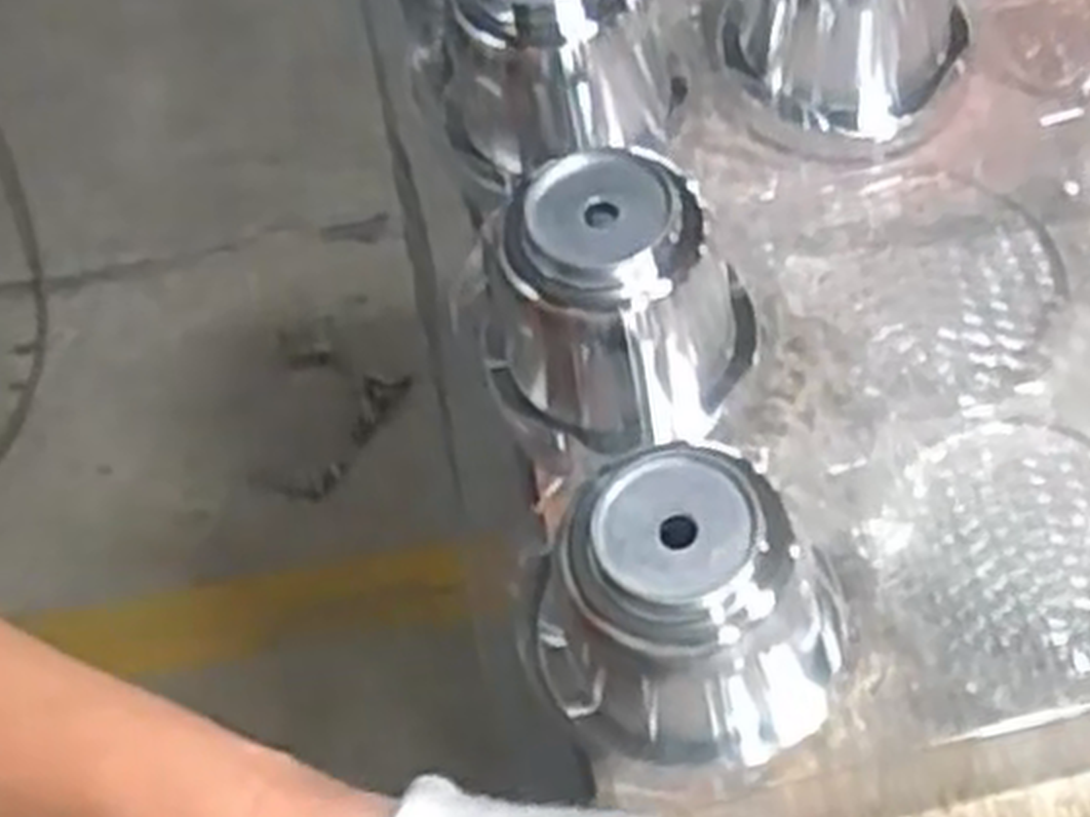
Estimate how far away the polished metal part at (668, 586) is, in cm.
41.3
